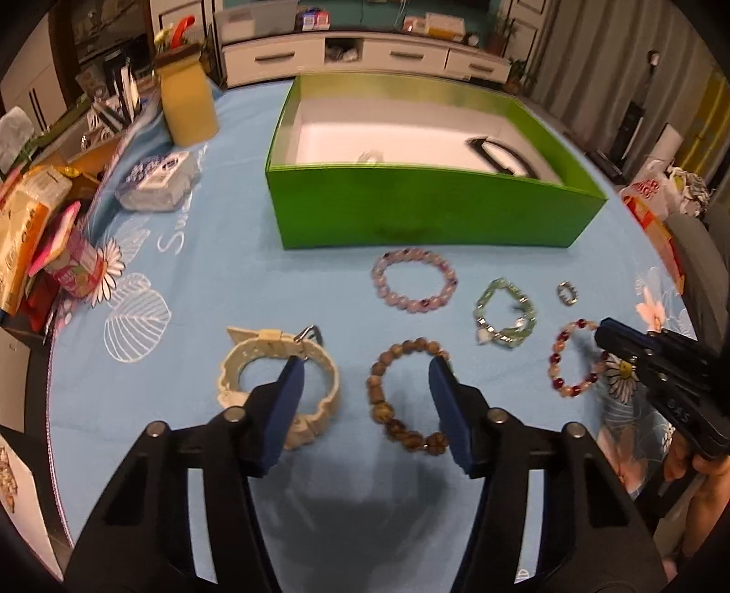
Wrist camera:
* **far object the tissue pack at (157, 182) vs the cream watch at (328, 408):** the tissue pack
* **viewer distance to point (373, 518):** 11.5 cm
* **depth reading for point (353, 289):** 18.8 cm
